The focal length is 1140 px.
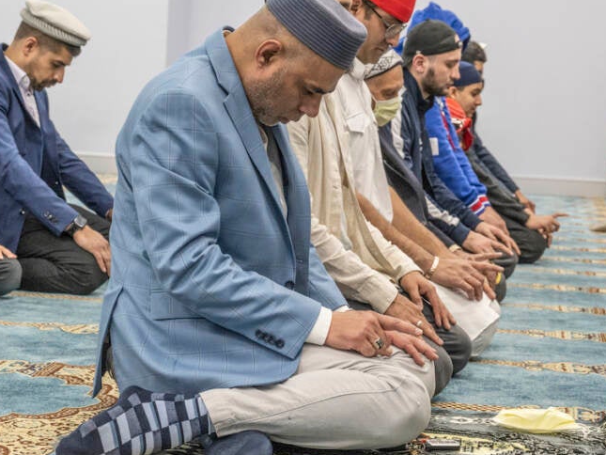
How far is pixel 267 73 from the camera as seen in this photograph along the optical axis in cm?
209

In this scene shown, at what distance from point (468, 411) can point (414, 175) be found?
51.5 inches

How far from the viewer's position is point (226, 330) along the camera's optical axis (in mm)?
2119

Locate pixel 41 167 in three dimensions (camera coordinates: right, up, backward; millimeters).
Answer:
(-1019, 233, -4442)

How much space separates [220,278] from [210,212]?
122mm

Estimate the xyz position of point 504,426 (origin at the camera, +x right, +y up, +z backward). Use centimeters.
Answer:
(44, -43, -249)

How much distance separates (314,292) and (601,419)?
796mm

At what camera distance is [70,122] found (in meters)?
10.8

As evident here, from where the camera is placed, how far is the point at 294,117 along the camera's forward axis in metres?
2.15

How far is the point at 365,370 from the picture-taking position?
2.17 m

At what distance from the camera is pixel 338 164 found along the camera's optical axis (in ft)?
9.40

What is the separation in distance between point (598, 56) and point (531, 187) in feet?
4.75

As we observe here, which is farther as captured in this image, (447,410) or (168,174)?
(447,410)

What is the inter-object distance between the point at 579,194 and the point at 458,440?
9457 mm

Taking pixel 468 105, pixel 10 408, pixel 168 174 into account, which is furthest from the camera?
pixel 468 105

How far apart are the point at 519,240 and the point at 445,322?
3.30m

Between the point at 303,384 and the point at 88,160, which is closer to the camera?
the point at 303,384

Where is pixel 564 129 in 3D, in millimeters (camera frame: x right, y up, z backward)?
(2613, 982, -11383)

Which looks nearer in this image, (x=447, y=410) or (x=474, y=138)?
(x=447, y=410)

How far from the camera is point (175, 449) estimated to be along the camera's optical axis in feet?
7.11

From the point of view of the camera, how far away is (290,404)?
2084 mm

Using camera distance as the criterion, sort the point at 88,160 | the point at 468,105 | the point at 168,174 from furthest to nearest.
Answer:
1. the point at 88,160
2. the point at 468,105
3. the point at 168,174

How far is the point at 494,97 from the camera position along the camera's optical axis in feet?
37.5
